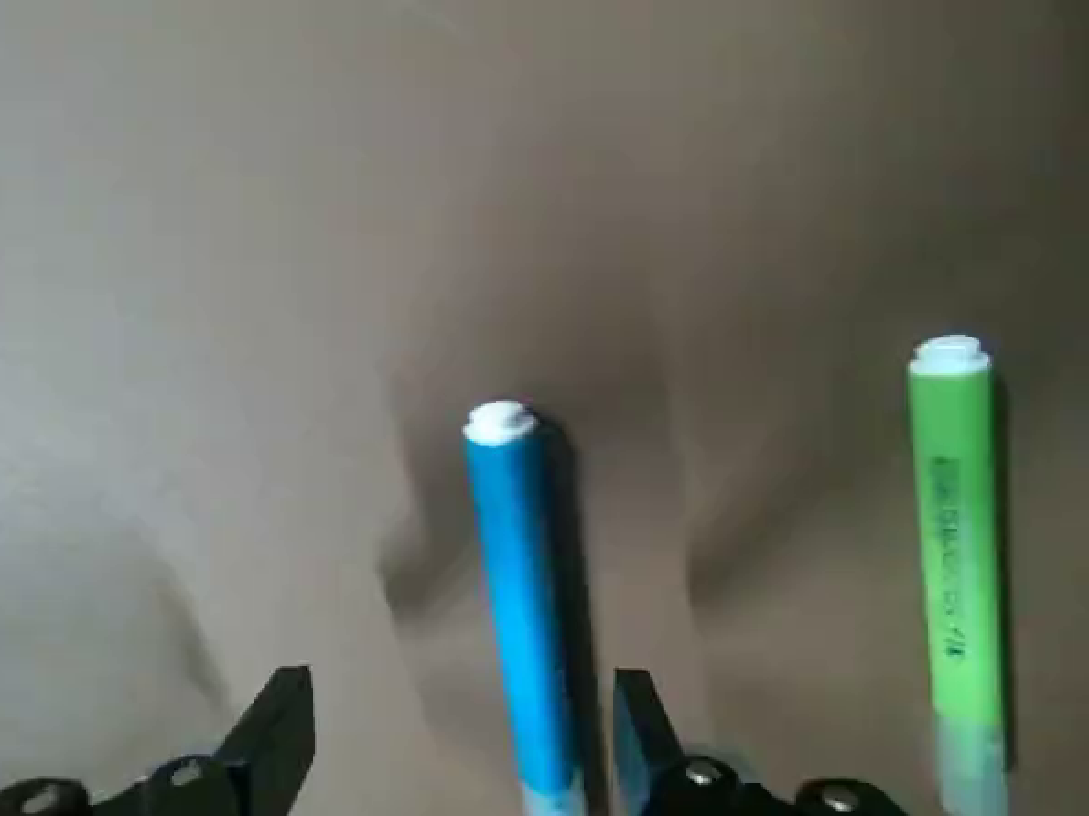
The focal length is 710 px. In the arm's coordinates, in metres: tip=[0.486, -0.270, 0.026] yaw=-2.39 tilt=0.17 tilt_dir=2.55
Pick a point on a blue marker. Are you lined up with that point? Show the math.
Blue marker: pixel (524, 604)
Where the gripper would land: (468, 642)
Error right in the image ≈ 0.013 m
Error up in the image ≈ 0.015 m
Image right, in the arm's axes = (cos(yaw), sin(yaw)) = (cos(-2.39), sin(-2.39)) = (-0.731, -0.683)
Image up, in the arm's axes = (-sin(yaw), cos(yaw)) = (0.683, -0.731)
Move = error right × image right + error up × image up = 0.013 × (-0.731, -0.683) + 0.015 × (0.683, -0.731) = (0.001, -0.020) m
Target = tip + move = (0.486, -0.270) + (0.001, -0.020) = (0.487, -0.290) m
Distance to move = √(0.001² + (-0.020)²) = 0.02002 m
Lined up (within 0.02 m)? 0.02002 ≥ 0.02, so no
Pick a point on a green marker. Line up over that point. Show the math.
Green marker: pixel (954, 569)
Where the gripper would land: (468, 642)
Error right in the image ≈ 0.112 m
Error up in the image ≈ 0.021 m
Image right, in the arm's axes = (cos(yaw), sin(yaw)) = (cos(-2.39), sin(-2.39)) = (-0.731, -0.683)
Image up, in the arm's axes = (-sin(yaw), cos(yaw)) = (0.683, -0.731)
Move = error right × image right + error up × image up = 0.112 × (-0.731, -0.683) + 0.021 × (0.683, -0.731) = (-0.068, -0.092) m
Target = tip + move = (0.486, -0.270) + (-0.068, -0.092) = (0.418, -0.362) m
Distance to move = √((-0.068)² + (-0.092)²) = 0.114 m
Lined up to begin with (within 0.02 m)? 0.114 ≥ 0.02, so no
